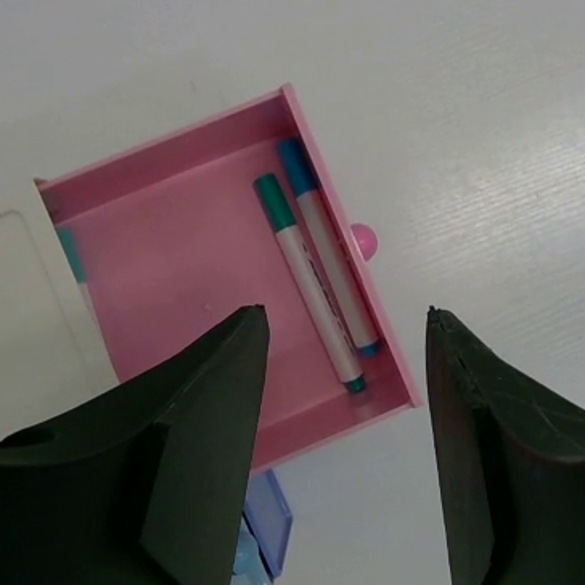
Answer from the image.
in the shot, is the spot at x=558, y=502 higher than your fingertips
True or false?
false
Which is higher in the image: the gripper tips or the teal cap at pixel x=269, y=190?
the teal cap at pixel x=269, y=190
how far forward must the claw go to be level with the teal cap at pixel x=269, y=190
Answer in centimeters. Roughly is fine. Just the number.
15
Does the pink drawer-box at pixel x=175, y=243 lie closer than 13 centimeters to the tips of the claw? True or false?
false
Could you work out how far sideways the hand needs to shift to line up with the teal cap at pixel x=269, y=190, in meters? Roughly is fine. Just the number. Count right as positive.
-0.04
